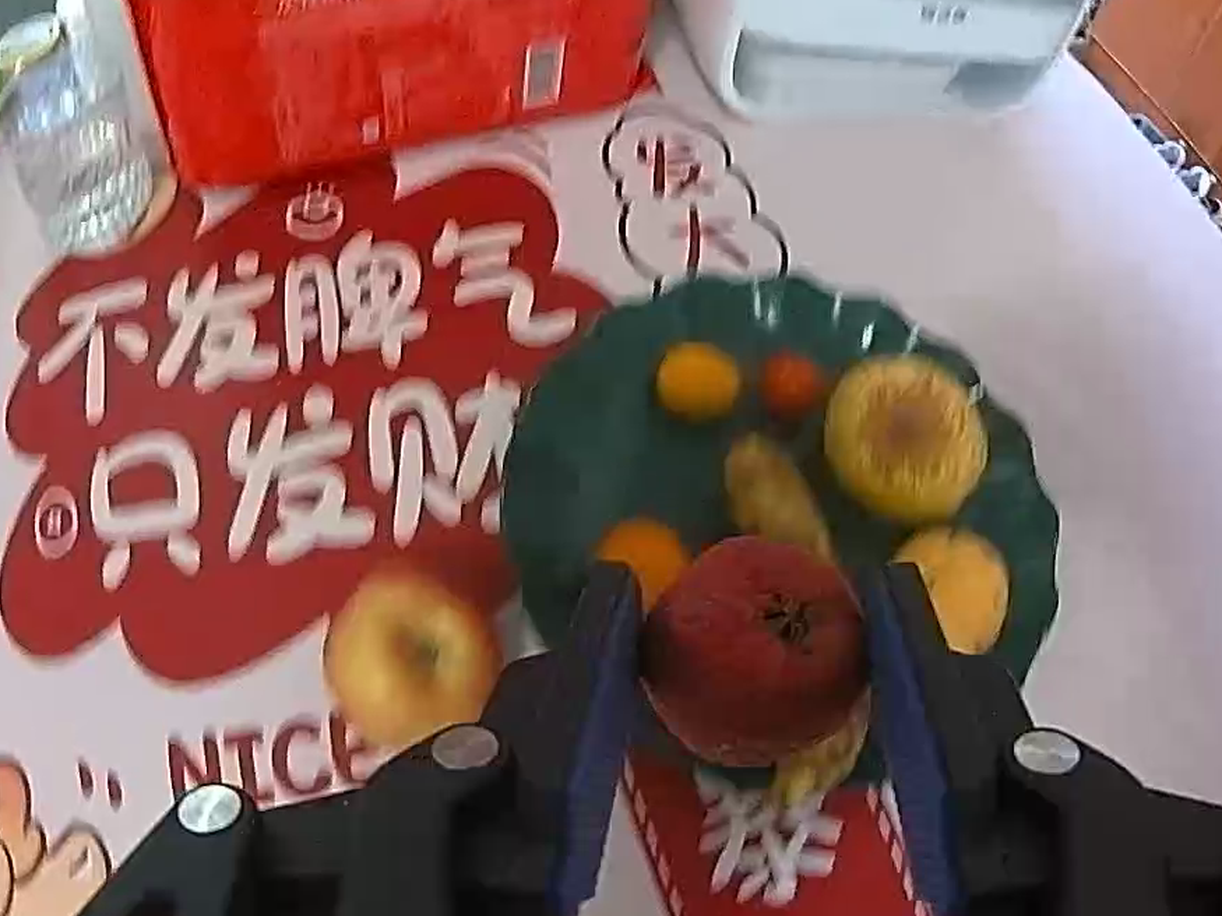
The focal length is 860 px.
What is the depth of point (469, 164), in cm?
46.1
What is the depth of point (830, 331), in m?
0.415
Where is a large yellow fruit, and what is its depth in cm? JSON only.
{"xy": [907, 434], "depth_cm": 34.6}
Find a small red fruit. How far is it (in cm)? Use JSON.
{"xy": [792, 380], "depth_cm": 38.7}
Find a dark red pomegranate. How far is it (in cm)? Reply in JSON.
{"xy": [757, 648], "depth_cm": 10.9}
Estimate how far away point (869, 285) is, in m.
0.470
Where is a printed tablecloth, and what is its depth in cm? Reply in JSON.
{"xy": [1194, 486], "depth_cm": 43.8}
